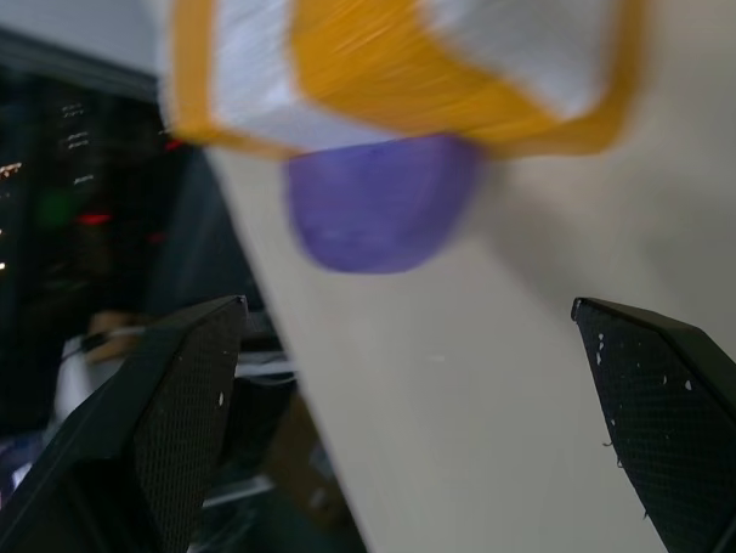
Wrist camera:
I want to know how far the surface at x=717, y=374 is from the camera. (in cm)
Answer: 6.7 cm
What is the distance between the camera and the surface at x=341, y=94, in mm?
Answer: 139 mm
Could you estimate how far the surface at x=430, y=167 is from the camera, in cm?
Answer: 17.1 cm
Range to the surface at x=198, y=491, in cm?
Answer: 7.4 cm
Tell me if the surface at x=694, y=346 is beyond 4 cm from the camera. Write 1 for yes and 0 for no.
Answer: 1
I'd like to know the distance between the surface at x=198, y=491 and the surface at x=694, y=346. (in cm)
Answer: 7.9 cm
